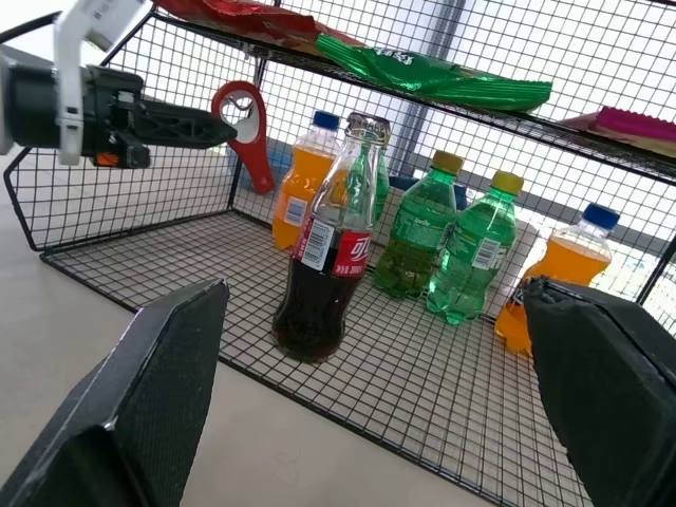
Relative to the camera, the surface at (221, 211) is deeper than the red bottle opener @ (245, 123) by 21.0 centimetres.
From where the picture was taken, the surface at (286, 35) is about 28.4 centimetres away.
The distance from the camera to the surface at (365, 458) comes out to 23.6 centimetres.
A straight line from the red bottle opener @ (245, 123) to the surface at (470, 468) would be 28.5 centimetres long.
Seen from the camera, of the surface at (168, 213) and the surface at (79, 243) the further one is the surface at (168, 213).
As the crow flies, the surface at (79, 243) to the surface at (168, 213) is 13.3 centimetres.
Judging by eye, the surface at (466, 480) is 23.9 centimetres from the camera.
